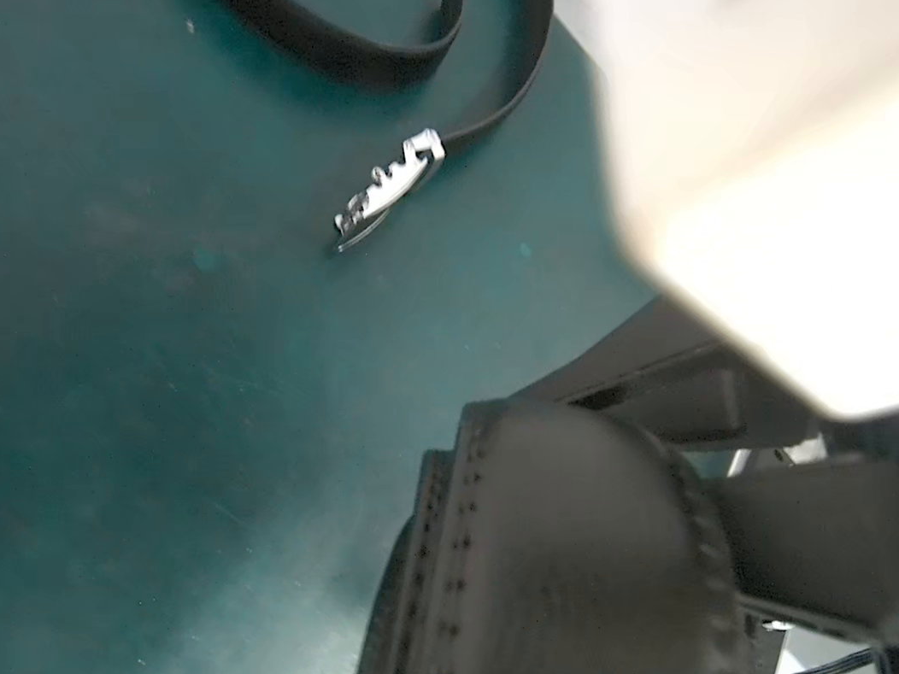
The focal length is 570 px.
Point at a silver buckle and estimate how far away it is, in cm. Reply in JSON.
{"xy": [405, 174], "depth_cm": 33.3}
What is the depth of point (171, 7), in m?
0.317
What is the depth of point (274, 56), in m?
0.338
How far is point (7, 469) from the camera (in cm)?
23.0
